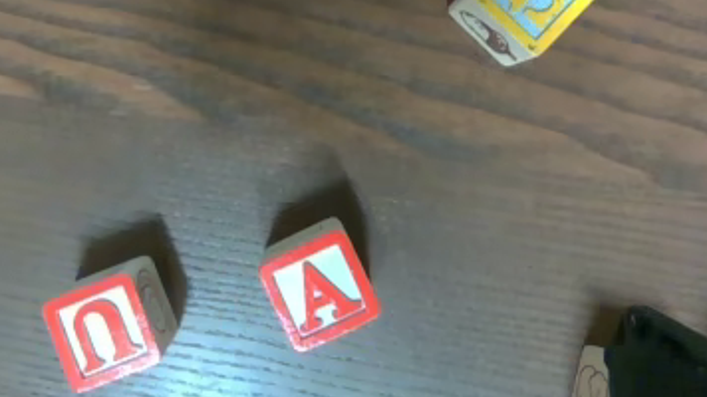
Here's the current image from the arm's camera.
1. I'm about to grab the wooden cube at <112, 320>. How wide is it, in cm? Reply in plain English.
The estimated width of the wooden cube at <112, 320> is 3.8 cm.
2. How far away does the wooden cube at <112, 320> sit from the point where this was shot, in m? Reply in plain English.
From the viewpoint of this photo, the wooden cube at <112, 320> is 0.200 m away.
